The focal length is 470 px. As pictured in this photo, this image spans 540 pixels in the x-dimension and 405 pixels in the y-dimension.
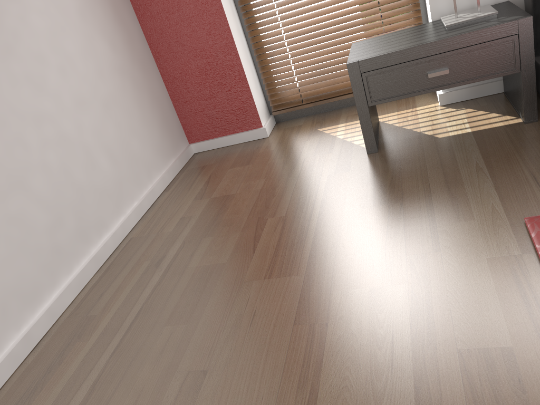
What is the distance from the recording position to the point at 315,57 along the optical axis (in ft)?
8.76

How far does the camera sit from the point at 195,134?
289 centimetres

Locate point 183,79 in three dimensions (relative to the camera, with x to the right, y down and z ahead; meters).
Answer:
(-0.50, -0.72, 2.73)

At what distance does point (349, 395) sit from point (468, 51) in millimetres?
1427

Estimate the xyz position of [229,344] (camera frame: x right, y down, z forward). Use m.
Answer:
(-0.11, 0.40, 1.32)

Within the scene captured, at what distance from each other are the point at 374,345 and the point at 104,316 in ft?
3.18

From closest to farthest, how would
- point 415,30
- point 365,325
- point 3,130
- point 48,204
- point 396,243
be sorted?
point 365,325
point 396,243
point 3,130
point 48,204
point 415,30

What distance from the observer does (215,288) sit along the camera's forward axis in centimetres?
158

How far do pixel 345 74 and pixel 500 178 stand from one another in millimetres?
1294

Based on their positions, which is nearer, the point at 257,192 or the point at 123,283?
the point at 123,283

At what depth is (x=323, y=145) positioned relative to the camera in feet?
7.88

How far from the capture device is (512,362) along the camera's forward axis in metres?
1.00

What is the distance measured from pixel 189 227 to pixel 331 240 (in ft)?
2.34

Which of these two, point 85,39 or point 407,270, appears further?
point 85,39

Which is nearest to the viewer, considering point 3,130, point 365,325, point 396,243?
point 365,325

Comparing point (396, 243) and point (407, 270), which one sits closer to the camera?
point (407, 270)

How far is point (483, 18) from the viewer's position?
189cm

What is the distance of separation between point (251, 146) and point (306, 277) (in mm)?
1393

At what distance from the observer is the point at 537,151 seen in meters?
1.71

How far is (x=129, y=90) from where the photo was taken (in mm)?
2421

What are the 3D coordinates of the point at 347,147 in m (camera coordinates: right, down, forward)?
(0.38, -0.27, 2.28)

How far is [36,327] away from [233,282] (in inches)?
27.8

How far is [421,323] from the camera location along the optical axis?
117cm
